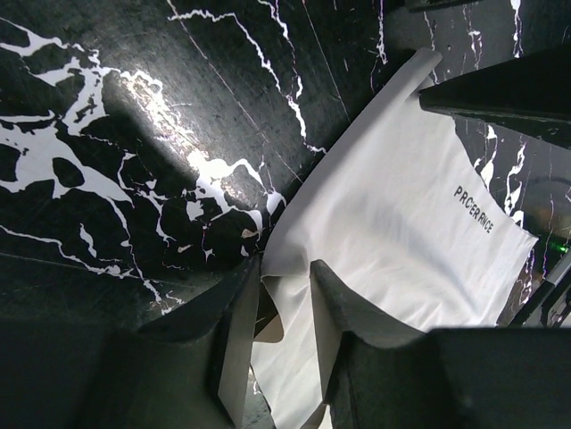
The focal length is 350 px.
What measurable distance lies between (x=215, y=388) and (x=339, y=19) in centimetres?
13.0

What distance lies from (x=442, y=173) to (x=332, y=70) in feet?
0.35

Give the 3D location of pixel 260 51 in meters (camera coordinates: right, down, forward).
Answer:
(-0.009, -0.057, 0.119)

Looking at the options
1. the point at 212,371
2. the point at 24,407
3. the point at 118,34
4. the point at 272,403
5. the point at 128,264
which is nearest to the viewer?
the point at 24,407

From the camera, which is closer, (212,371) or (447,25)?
(212,371)

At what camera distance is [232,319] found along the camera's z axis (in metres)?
0.09

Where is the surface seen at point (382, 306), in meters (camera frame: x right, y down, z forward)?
(0.061, 0.056, 0.222)

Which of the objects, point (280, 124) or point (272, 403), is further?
point (272, 403)

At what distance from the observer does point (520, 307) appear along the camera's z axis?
0.41 meters

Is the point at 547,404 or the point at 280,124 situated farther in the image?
the point at 280,124

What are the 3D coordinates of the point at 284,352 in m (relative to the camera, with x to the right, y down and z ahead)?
(-0.001, 0.073, 0.189)

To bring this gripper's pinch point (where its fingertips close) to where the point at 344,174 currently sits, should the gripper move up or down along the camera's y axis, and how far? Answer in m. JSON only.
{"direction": "up", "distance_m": 0.038}

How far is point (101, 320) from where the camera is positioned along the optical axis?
0.12 m

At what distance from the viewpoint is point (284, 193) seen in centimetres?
14.8

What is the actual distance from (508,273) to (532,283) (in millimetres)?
94

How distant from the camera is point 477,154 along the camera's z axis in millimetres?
222

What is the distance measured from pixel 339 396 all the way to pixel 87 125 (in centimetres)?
9.8

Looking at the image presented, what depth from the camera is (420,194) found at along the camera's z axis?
20.1 centimetres

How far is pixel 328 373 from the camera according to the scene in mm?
88

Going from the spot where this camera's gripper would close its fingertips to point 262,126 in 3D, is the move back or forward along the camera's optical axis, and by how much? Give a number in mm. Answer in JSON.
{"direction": "back", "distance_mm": 19}

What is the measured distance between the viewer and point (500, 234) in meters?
0.29

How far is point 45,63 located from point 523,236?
14.40 inches

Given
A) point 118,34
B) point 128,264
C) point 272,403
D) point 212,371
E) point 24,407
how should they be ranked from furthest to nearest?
point 272,403 → point 128,264 → point 118,34 → point 212,371 → point 24,407

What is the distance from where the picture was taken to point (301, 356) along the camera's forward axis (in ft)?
0.65

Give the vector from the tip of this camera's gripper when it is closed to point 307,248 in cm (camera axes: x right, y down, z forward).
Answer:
(1.1, -0.6, 0.3)

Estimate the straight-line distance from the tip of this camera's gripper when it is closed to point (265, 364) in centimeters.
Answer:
6.8
